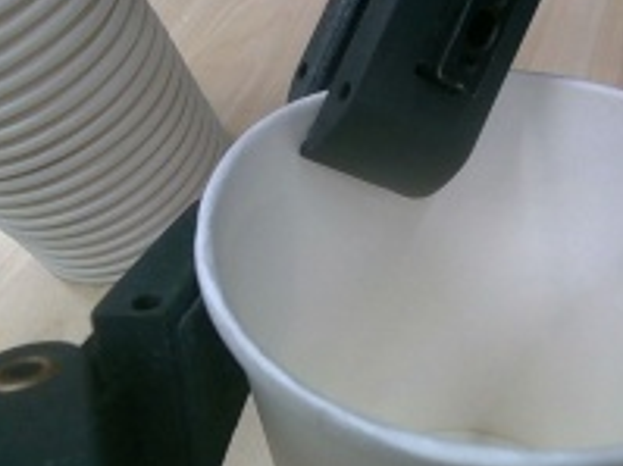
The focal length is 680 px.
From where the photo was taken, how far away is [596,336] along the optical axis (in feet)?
0.327

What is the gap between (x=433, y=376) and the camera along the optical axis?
0.126 metres

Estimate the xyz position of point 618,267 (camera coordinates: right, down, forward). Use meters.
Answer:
(0.044, 0.005, 0.093)

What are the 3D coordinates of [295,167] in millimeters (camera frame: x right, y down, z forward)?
(-2, -8, 88)

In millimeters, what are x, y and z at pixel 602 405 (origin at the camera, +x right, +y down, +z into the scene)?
(45, 27, 101)

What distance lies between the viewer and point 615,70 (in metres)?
0.213

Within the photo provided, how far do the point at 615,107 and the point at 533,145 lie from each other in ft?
0.043

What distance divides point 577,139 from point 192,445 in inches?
2.45

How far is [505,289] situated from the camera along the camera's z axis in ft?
0.361

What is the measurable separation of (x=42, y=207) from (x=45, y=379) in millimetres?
135

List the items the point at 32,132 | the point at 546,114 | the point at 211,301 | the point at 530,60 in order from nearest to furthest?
the point at 211,301
the point at 546,114
the point at 32,132
the point at 530,60

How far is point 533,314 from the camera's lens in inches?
4.35

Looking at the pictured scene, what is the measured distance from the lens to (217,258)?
0.074 m

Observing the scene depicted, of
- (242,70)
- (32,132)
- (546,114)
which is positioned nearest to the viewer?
(546,114)

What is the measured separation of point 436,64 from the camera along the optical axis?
0.307ft

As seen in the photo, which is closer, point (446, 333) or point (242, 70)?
point (446, 333)

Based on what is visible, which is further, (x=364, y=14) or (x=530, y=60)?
(x=530, y=60)

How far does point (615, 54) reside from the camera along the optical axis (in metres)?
0.217

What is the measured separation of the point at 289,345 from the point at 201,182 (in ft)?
0.424

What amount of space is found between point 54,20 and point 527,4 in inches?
4.36

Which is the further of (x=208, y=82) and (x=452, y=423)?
(x=208, y=82)

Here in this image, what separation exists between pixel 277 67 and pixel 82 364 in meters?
0.207

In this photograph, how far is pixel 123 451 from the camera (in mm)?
76
